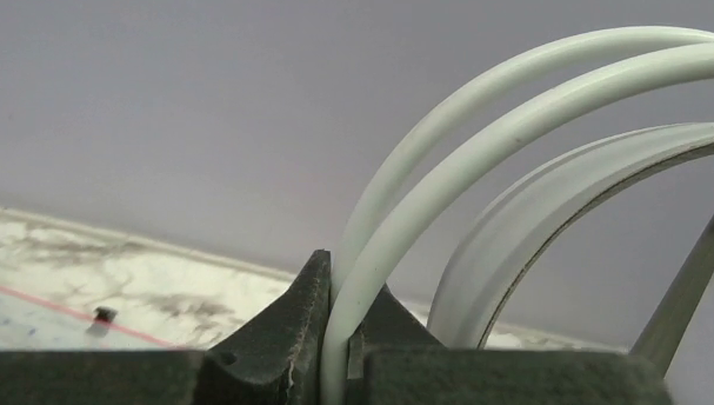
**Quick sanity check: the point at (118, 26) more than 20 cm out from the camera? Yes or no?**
yes

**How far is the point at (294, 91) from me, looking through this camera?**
55.0 cm

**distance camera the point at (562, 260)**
71.7 cm

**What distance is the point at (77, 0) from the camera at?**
48.7 cm

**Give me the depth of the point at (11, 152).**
57.9 cm

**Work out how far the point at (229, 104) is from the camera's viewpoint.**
55.6 cm

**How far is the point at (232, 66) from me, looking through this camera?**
53.1 cm

